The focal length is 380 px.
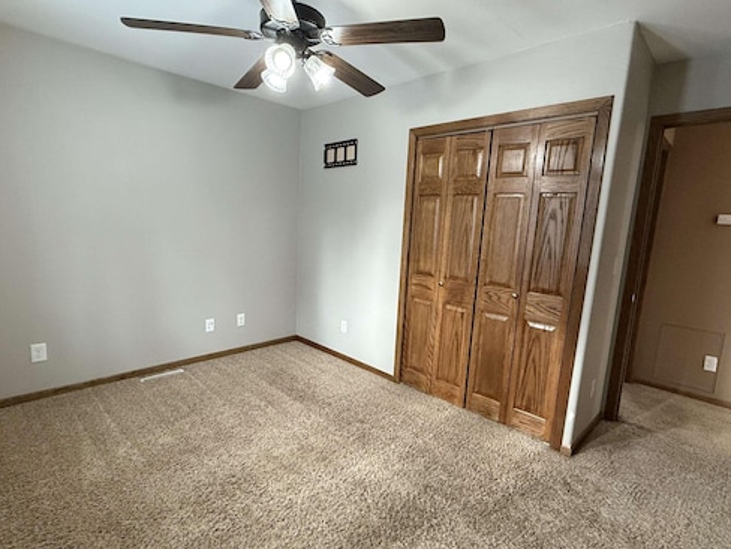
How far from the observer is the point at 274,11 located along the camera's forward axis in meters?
1.50

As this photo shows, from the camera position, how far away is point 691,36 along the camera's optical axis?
2.08m

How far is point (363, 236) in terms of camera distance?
3.47 metres

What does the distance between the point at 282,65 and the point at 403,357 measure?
2.34m

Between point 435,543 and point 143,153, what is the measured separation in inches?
126

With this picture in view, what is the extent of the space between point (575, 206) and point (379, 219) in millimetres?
1560

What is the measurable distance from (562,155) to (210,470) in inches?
105

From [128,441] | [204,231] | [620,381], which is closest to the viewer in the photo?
[128,441]

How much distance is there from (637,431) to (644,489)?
72 cm

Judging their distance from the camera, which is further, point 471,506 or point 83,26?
point 83,26

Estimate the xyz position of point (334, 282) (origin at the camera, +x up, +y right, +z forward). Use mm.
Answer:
(-87, -303, 3782)

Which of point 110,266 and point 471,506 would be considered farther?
point 110,266

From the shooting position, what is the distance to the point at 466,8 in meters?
1.98

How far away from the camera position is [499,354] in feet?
8.63

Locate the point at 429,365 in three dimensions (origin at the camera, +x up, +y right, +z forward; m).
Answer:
(-0.73, 0.51, 3.06)

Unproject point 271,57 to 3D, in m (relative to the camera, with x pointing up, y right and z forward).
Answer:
(0.93, -0.40, 1.67)

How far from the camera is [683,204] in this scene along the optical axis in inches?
126

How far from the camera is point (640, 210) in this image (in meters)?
2.53

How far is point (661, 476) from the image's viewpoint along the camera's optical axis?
213cm

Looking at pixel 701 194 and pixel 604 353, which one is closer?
pixel 604 353

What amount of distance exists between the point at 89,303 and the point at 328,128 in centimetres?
250

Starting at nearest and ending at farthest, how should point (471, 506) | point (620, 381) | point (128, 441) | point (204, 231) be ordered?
point (471, 506) → point (128, 441) → point (620, 381) → point (204, 231)

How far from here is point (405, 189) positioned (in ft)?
10.1
